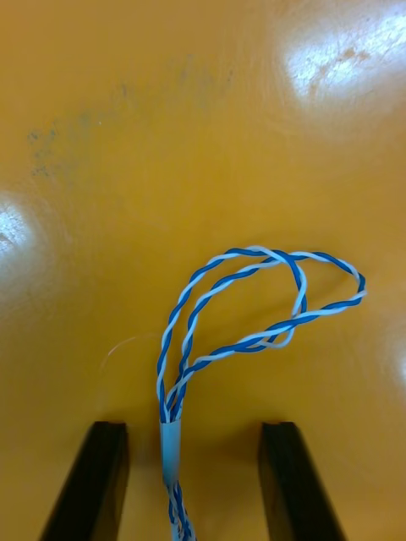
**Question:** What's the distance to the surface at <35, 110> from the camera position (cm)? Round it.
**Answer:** 8

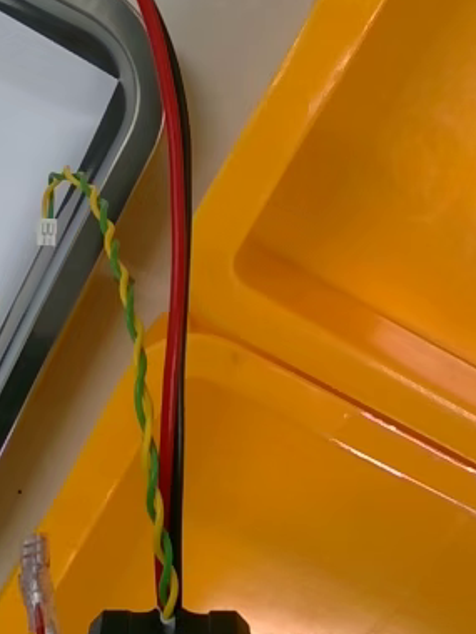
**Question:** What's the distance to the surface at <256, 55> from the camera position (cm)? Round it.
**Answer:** 24

